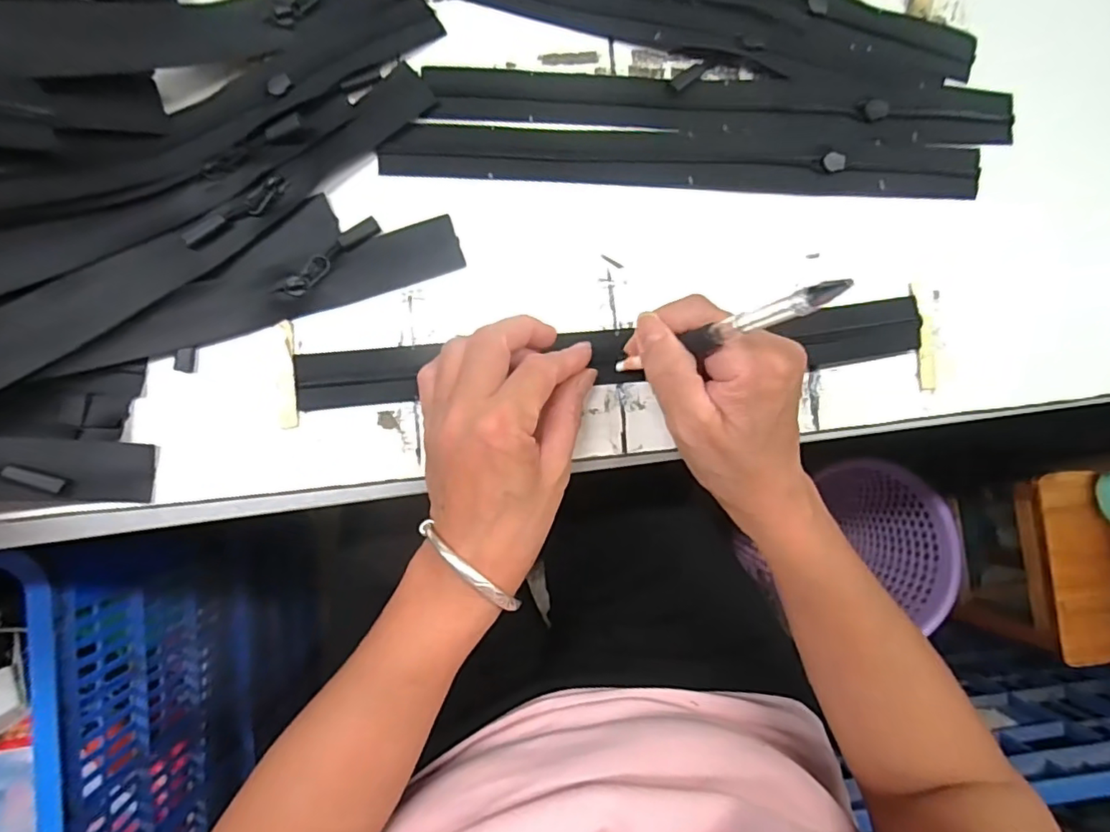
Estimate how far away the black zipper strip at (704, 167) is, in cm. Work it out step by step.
Edges: (381, 148), (978, 178)
Actual span: about 34.4 cm
Span in the image = sqrt((978 - 381)^2 + (178 - 148)^2) = 598 px
Focal length: about 570 px
Depth = focal length * actual span / span in the image = 570 * 34.4 / 598 = 32.8 cm
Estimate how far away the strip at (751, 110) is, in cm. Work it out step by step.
Edges: (433, 94), (1012, 117)
Actual span: about 33.7 cm
Span in the image = sqrt((1012 - 433)^2 + (117 - 94)^2) = 579 px
Depth = focal length * actual span / span in the image = 570 * 33.7 / 579 = 33.2 cm
